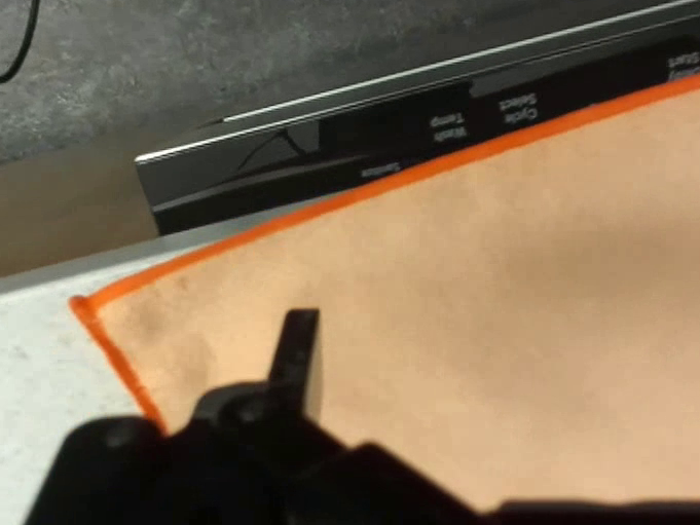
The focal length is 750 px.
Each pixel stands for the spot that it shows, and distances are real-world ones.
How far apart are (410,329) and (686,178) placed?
0.109 metres

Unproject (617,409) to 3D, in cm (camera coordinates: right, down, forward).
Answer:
(10.0, 5.5, 28.2)

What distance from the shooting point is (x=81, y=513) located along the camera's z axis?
0.095 meters

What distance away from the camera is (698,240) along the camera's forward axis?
259 mm

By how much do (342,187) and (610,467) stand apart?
0.156 metres

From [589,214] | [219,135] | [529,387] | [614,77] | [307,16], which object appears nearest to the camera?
[589,214]

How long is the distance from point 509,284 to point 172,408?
0.132m

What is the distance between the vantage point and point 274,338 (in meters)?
0.278

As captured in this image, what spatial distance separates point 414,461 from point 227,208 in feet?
0.440

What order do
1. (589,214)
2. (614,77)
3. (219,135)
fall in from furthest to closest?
(219,135), (614,77), (589,214)

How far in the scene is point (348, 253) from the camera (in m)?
0.266

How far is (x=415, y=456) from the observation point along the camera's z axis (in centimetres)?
29.2

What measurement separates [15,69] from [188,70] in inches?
9.51

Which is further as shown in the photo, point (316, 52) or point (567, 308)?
point (316, 52)

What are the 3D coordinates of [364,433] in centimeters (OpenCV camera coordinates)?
(0.6, 6.5, 29.0)

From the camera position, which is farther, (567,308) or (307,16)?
(307,16)

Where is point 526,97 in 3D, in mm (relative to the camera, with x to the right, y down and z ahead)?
(74, -69, 310)

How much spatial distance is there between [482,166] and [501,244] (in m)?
0.028

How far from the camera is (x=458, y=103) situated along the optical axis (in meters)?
0.312

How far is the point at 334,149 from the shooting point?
321mm

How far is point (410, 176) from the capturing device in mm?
257

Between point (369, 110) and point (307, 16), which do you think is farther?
point (307, 16)

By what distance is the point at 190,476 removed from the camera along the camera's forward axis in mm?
113
